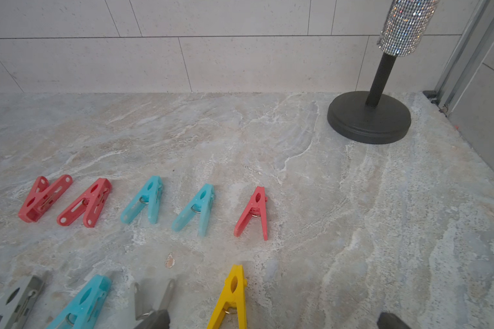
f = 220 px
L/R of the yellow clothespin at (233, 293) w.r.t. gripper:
left
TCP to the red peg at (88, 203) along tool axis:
12.8 centimeters
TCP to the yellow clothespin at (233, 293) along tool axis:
5.0 centimeters
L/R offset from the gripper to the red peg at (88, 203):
18.6 centimeters left
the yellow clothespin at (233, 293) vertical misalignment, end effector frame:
4.3 centimeters down
